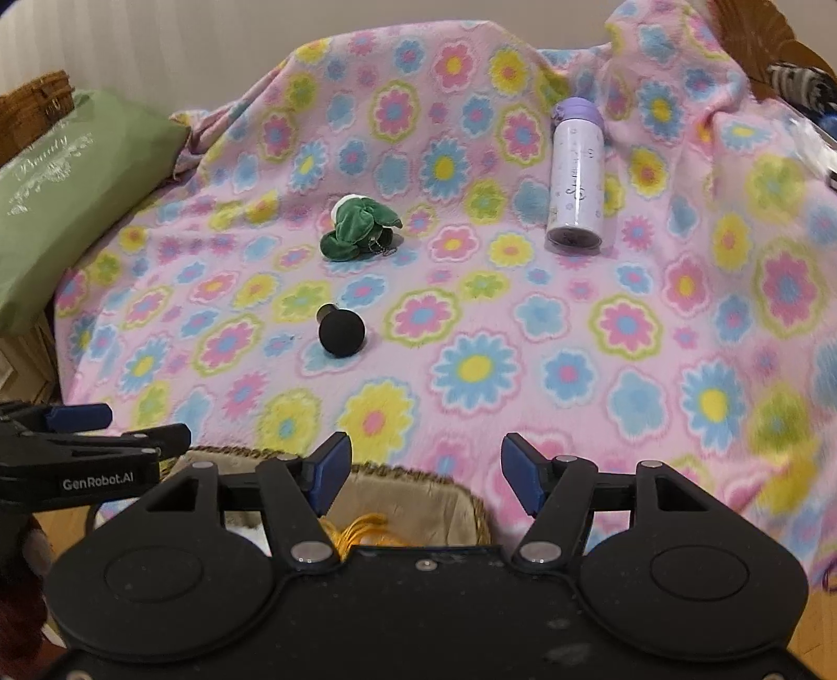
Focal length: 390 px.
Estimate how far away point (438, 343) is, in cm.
31.5
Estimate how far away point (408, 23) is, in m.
0.391
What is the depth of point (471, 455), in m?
0.243
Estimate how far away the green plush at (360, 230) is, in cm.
44.3
